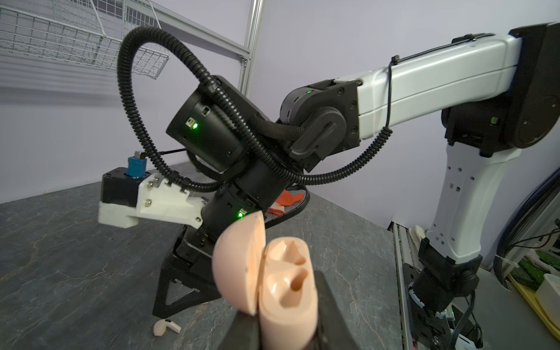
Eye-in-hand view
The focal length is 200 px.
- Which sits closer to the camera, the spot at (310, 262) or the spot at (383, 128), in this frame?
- The spot at (310, 262) is closer to the camera.
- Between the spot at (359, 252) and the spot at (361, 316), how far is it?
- My estimate is 17.4 cm.
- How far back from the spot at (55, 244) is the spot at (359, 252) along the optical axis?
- It's 19.1 cm deeper.
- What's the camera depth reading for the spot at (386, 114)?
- Estimated at 19.9 cm.
